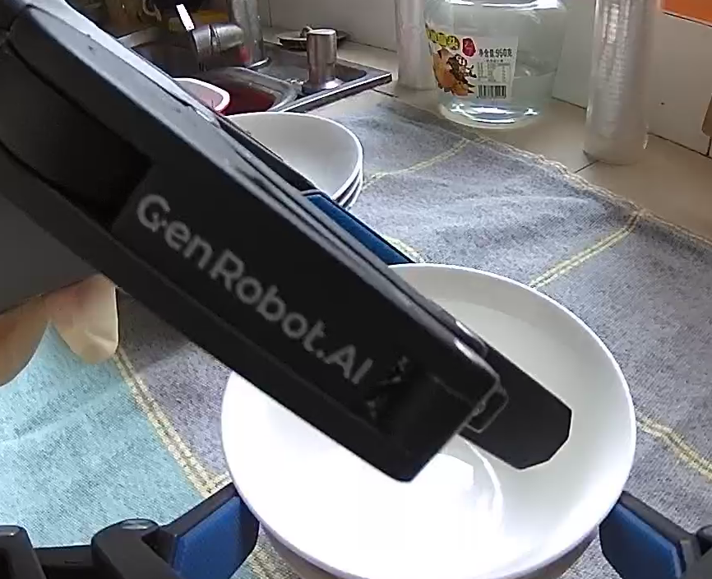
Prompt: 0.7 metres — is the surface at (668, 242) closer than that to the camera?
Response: Yes.

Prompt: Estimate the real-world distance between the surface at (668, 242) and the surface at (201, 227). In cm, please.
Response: 33.8 centimetres.

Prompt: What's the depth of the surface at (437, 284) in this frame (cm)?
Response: 17.7 centimetres.

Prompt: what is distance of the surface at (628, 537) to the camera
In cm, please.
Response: 10.7 centimetres.

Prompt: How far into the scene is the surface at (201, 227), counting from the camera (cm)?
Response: 6.6 centimetres.

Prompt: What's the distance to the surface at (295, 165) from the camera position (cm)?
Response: 40.1 centimetres.

